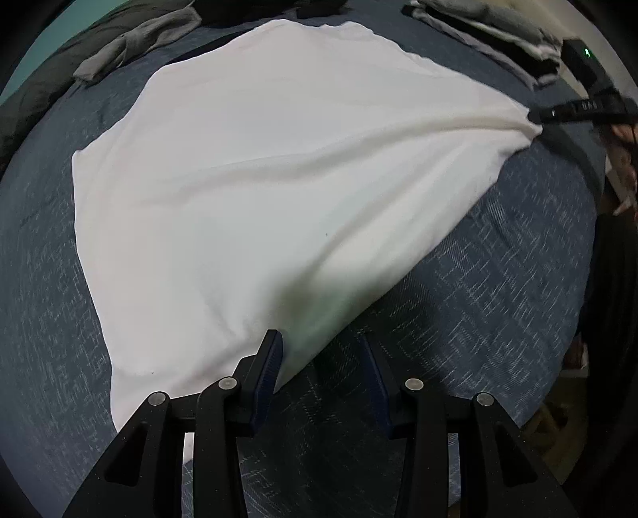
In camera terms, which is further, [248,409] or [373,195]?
[373,195]

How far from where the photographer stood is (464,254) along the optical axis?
149mm

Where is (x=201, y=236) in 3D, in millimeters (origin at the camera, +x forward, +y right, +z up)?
(153, -81, 24)

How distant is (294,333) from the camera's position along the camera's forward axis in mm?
135

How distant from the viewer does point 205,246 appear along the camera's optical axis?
15.1 cm

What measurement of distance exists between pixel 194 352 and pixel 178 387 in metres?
0.03

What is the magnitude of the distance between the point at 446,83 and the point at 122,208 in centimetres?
39.0

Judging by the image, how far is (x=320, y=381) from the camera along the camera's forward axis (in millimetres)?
128

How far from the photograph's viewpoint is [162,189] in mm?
164

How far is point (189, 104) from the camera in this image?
0.20 metres

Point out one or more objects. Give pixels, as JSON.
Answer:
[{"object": "blue cover", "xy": [498, 287]}]

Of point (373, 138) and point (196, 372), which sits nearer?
point (196, 372)

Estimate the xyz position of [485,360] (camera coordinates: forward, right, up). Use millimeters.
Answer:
(127, 109, -59)

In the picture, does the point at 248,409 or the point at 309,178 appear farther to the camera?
the point at 309,178

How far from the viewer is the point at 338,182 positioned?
164 mm

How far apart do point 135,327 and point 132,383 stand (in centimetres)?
4.2

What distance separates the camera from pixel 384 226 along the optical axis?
0.505ft

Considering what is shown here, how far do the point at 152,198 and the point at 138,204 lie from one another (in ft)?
0.05
